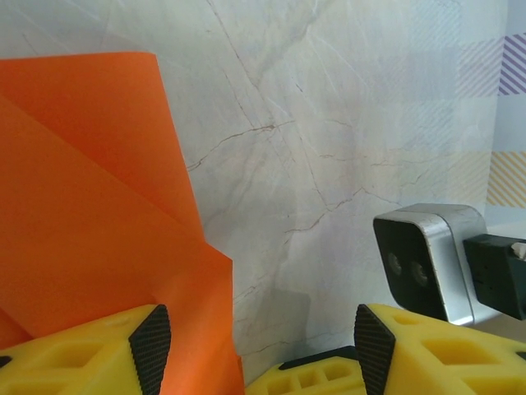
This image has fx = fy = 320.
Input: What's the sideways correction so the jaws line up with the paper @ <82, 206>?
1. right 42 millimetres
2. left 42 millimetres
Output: 2. left 42 millimetres
